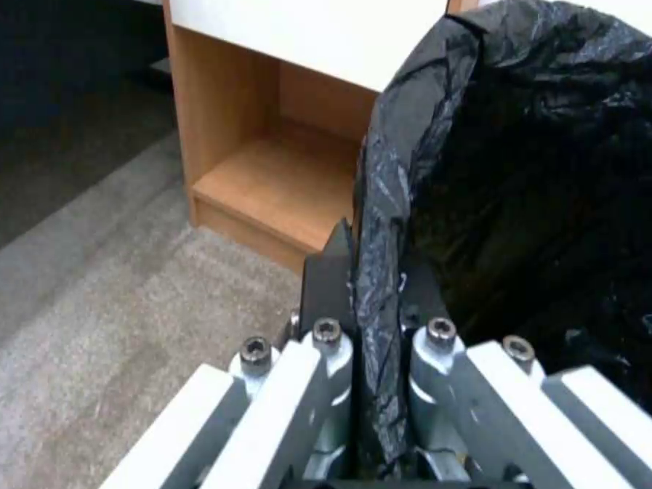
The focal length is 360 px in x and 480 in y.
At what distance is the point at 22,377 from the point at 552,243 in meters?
0.593

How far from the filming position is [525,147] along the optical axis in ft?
0.581

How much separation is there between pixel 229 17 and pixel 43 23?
0.254m

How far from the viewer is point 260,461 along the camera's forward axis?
2.50 inches

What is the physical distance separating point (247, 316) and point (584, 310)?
44.3 cm

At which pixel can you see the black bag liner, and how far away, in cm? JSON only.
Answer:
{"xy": [532, 169], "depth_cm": 18.6}

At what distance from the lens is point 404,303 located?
0.107m

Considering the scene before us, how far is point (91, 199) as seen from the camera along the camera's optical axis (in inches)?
26.99

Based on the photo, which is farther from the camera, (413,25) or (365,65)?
(365,65)

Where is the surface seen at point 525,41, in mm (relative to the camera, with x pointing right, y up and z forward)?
(79, 60, 139)

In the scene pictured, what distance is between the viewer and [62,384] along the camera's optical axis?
452mm

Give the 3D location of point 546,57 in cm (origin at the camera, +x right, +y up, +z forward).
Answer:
(9.2, 5.8, 14.6)

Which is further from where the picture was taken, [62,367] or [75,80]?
[75,80]

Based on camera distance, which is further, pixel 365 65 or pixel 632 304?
pixel 365 65

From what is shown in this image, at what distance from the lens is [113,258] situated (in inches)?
23.43

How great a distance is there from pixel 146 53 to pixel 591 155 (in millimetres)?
663

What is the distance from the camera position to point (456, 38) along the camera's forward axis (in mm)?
127

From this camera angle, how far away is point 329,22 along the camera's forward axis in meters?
0.396
